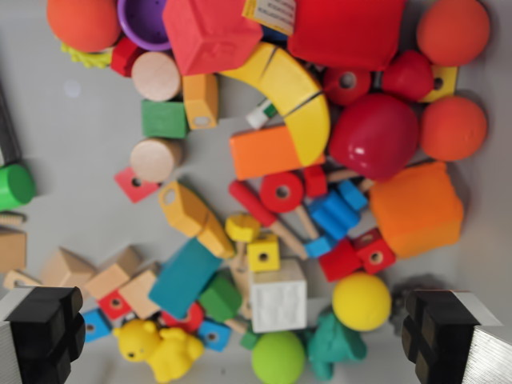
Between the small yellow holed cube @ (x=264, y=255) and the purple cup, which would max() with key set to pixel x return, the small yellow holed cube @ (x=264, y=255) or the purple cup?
The small yellow holed cube
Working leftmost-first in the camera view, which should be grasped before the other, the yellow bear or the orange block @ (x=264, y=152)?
The yellow bear
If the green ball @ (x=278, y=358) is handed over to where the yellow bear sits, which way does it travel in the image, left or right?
Left
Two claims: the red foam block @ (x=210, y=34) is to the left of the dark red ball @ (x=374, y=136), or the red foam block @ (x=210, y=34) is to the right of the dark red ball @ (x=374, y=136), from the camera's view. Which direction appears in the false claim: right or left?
Right
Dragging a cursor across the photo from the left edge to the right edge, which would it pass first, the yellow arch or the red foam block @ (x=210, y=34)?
The red foam block
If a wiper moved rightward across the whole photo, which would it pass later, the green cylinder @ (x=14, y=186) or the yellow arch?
The yellow arch
